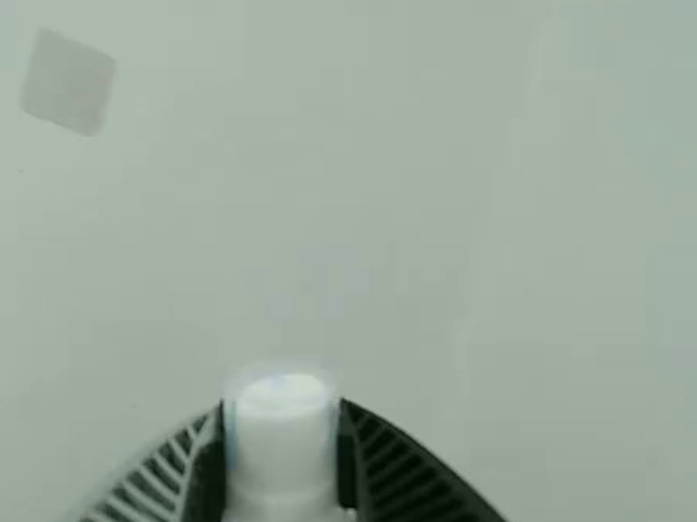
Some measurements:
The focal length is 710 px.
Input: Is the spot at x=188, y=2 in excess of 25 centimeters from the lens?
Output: Yep.
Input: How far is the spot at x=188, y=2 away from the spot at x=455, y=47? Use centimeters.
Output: Approx. 31.9 centimeters.
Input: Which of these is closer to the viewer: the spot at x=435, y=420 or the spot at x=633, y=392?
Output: The spot at x=633, y=392.
